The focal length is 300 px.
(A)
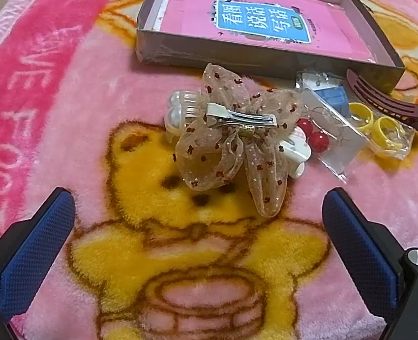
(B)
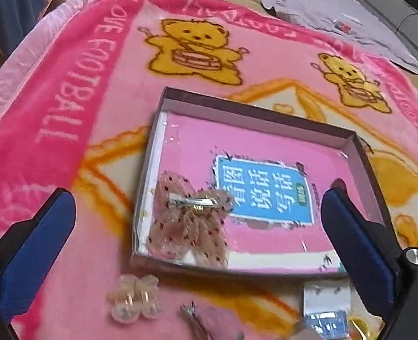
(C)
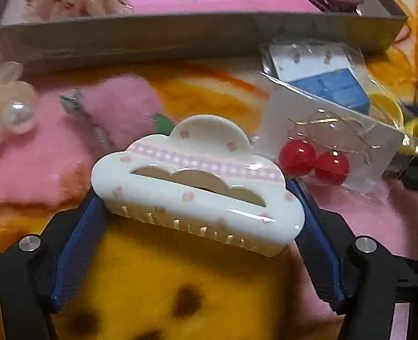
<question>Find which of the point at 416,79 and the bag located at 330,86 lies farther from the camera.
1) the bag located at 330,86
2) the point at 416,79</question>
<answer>2) the point at 416,79</answer>
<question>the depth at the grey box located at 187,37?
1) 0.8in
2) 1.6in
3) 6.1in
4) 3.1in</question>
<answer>3) 6.1in</answer>
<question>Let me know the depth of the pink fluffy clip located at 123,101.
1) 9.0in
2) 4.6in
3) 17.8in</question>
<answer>2) 4.6in</answer>
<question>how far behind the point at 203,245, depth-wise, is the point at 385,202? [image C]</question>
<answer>0.8in</answer>
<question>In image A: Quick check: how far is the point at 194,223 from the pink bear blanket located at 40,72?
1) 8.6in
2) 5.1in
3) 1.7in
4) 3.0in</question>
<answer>1) 8.6in</answer>
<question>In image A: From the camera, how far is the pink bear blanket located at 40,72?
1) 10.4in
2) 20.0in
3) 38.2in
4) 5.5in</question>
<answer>1) 10.4in</answer>
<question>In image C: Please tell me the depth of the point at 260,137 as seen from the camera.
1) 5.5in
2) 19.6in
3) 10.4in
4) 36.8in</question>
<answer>1) 5.5in</answer>
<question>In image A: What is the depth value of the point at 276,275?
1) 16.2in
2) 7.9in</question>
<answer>2) 7.9in</answer>
